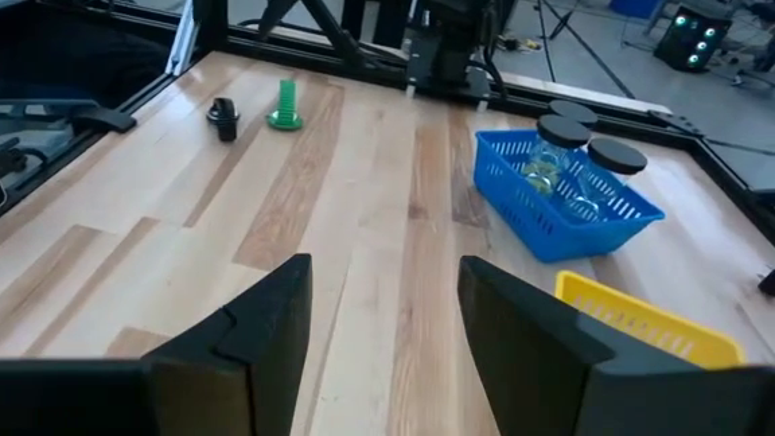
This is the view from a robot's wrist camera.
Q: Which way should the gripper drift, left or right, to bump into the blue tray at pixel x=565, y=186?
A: Right.
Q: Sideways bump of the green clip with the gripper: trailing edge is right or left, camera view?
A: Right.
